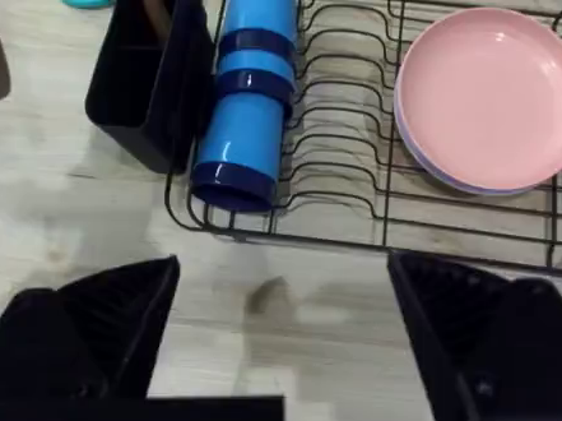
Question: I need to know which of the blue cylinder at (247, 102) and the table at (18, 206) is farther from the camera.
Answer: the table

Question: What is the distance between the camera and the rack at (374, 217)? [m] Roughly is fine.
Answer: roughly 0.47 m

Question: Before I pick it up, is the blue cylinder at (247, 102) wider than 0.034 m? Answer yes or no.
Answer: yes

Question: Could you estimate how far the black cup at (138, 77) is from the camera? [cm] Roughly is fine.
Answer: roughly 41 cm

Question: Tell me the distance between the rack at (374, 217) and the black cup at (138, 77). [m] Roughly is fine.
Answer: roughly 0.26 m

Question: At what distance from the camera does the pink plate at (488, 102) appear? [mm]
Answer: roughly 450 mm

